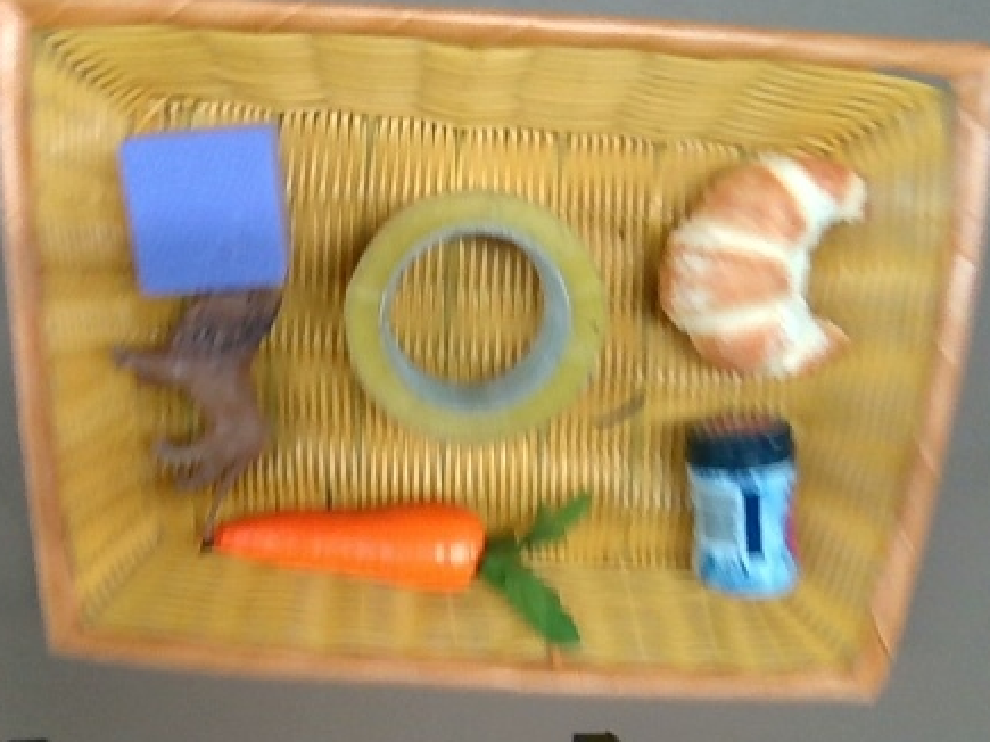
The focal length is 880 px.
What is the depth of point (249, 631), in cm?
41.4
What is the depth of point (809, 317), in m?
0.39
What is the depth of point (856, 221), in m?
0.38
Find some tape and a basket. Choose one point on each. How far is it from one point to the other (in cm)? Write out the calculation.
Tape: at (508, 404), depth ≈ 39.6 cm
Basket: at (604, 119), depth ≈ 38.5 cm
Offset in the image plane ≈ 13.1 cm
Depth offset = 39.6 - 38.5 = 1.1 cm
Distance = sqrt(offset in the image plane^2 + depth offset^2) = sqrt(13.1^2 + 1.1^2) = 13.1 cm
